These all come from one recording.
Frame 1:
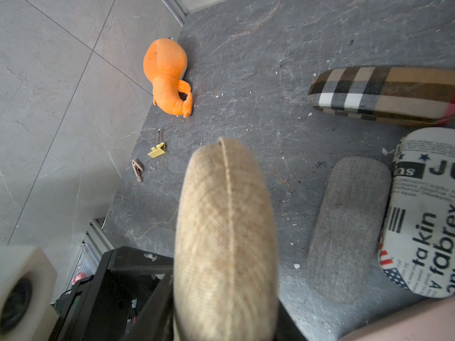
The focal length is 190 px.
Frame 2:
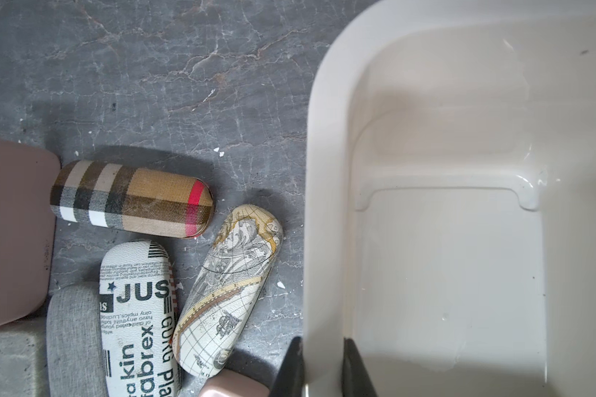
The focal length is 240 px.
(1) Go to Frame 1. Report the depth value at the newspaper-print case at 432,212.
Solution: 184 millimetres
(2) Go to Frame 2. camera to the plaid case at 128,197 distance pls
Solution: 226 millimetres
